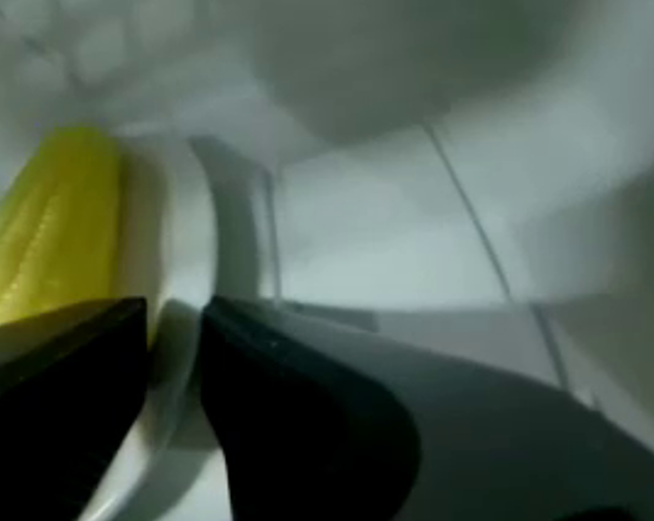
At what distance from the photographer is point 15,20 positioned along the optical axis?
9.8cm

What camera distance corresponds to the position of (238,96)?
15.8 centimetres

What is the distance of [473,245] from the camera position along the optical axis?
0.469 ft

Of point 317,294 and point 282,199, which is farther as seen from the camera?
point 282,199

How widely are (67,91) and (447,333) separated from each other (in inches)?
7.61

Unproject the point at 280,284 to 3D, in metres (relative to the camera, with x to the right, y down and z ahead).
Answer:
(-0.018, 0.010, 0.153)

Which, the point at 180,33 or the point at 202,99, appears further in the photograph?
the point at 202,99

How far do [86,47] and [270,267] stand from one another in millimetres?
130

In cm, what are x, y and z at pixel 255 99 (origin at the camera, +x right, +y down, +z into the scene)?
(-3.0, -7.4, 16.0)

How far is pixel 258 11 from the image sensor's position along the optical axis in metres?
0.13

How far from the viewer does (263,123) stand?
0.17 meters

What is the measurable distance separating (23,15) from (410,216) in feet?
0.62

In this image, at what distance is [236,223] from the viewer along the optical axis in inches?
6.66

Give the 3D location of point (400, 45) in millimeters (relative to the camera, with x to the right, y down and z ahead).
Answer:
(37, -86, 145)

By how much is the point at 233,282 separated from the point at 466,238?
9.1 centimetres

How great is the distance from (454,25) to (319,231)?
0.10 meters

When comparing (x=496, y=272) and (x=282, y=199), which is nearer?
(x=496, y=272)

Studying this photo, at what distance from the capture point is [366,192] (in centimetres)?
16.3

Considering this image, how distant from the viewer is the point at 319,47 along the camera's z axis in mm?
144

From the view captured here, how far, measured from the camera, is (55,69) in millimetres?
125
